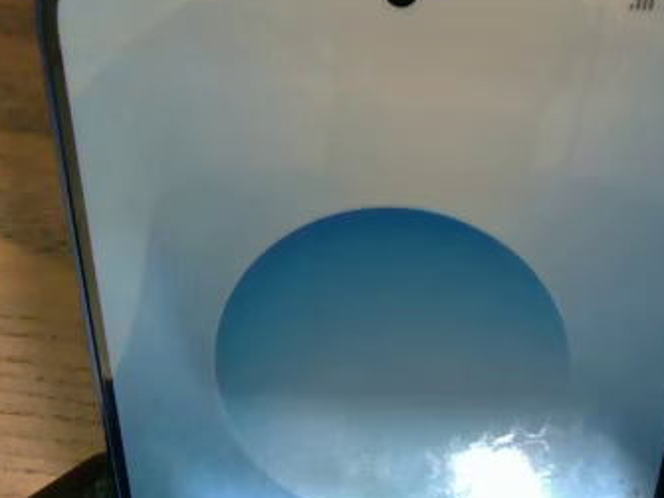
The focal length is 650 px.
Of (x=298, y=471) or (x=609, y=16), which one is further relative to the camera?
(x=298, y=471)

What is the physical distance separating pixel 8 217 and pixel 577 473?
8.0 cm

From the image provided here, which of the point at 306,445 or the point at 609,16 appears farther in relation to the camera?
the point at 306,445

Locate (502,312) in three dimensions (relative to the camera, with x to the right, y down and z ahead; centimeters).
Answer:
(2.0, 0.7, 7.2)

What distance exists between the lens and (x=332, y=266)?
0.073m

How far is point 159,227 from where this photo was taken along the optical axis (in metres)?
0.074

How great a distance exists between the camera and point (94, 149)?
72 mm

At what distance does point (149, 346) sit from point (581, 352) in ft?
0.169

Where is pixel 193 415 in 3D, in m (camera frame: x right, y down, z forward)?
(-0.017, 0.021, 0.082)

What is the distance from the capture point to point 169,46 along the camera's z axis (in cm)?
6.7

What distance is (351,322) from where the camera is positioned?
7.5 cm

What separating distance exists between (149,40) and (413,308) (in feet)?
0.130

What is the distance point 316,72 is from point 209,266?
25mm

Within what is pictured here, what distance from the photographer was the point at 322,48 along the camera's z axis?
0.065 metres

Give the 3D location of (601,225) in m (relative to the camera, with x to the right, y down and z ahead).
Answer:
(0.029, -0.003, 0.067)

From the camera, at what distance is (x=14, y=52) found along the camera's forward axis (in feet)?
0.258

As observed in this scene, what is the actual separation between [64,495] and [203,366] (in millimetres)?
23

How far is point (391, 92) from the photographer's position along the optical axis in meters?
0.065

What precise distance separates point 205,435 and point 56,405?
0.027m

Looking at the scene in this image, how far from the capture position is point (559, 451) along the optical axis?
78mm
